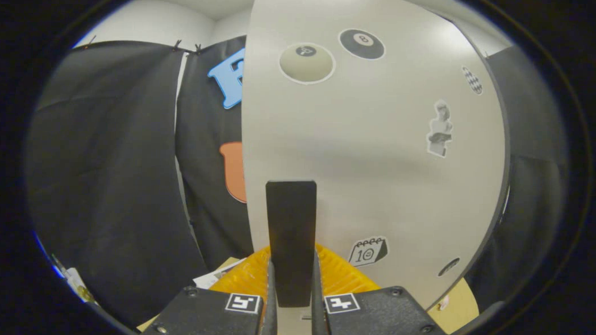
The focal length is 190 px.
### Would point (286, 193) be more than 4.3 centimeters from the camera in this shot?
Yes.

### So how far is point (180, 139) from point (184, 263)?
81.4 centimeters.

### Roughly how far is point (180, 141) from point (286, 193) in the actual scene?
97.1 centimeters.

### Find the depth of point (180, 141).
84.0 centimeters.

### For this image, determine the depth of point (180, 139).
84.0 centimeters.

### If you measured from the camera, would point (221, 228) or point (283, 205) be closer?
Point (283, 205).

